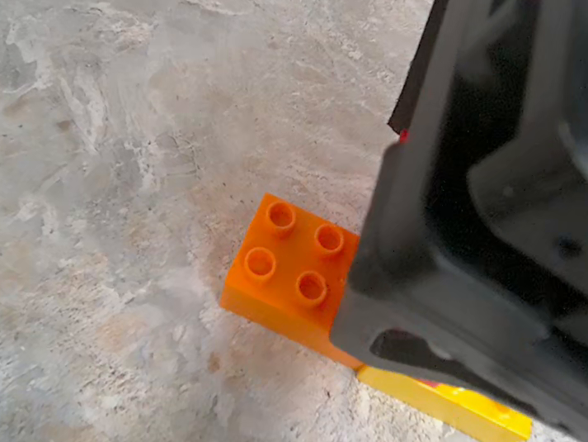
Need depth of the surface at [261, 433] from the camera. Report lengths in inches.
6.2 in.
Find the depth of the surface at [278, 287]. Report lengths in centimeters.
16.0 cm.
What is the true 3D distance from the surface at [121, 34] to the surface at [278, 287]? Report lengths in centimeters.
11.3 cm.
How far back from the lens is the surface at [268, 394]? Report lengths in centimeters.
16.1 cm.
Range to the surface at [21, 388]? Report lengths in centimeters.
15.2 cm.
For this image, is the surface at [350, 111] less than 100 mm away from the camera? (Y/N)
N.
